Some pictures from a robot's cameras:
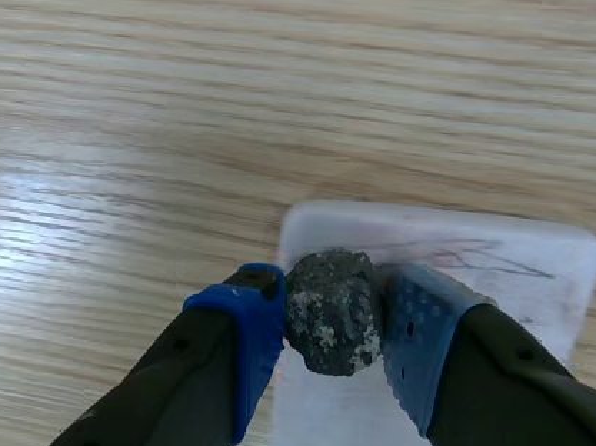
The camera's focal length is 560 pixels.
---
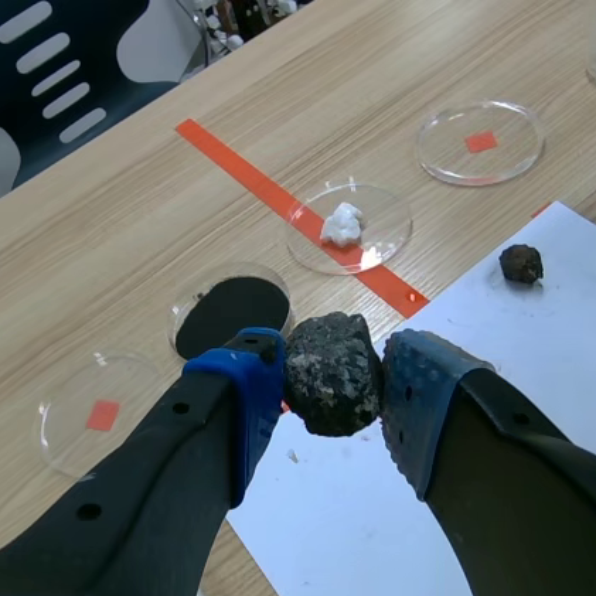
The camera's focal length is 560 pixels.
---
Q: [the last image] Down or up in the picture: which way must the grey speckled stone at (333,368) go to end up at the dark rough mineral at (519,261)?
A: up
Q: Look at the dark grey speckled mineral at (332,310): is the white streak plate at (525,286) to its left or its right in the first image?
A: right
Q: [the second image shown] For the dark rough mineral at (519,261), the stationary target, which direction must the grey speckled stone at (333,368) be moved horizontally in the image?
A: right
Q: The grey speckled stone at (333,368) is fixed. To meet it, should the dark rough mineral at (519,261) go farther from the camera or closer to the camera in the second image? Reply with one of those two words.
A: closer
